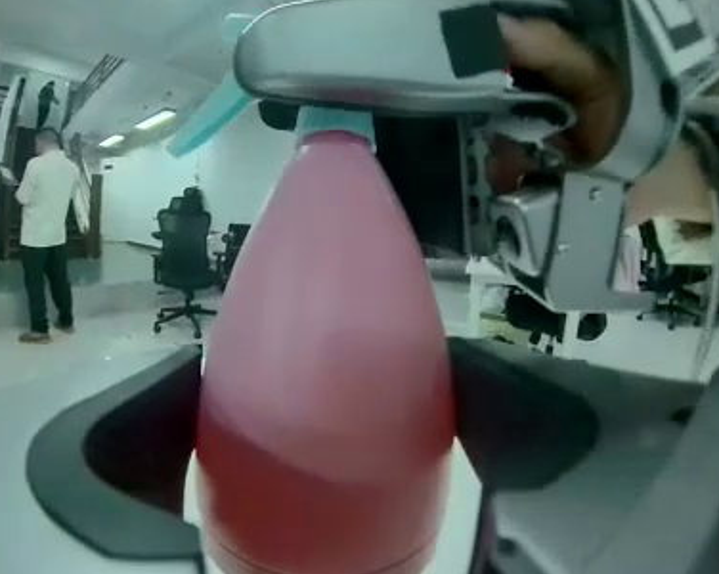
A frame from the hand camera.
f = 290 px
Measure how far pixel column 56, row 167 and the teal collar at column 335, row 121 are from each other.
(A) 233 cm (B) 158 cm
A
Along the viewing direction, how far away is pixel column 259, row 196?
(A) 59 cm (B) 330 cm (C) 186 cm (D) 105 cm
B
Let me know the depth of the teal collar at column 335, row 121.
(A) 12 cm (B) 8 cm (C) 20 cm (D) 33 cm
B
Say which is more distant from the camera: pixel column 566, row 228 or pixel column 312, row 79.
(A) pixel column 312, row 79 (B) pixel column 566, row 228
B
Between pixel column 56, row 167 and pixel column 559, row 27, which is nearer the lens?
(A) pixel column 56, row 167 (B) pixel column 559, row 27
B
